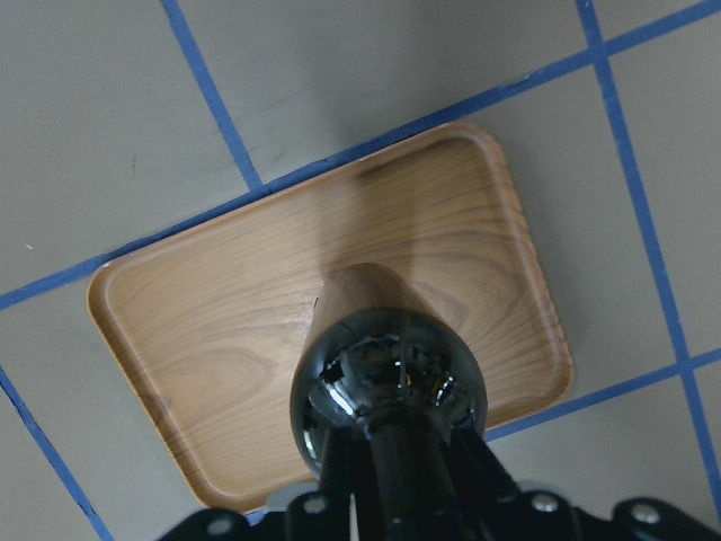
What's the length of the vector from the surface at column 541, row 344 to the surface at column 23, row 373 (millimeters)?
About 395 mm.
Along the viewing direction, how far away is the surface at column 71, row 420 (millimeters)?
Roughly 410 mm.
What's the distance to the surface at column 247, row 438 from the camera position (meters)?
Roughly 0.413 m.
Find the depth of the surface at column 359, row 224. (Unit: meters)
Somewhere near 0.369 m.
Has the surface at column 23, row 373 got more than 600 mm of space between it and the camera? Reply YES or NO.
NO.
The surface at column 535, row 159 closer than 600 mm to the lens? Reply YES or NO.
YES.
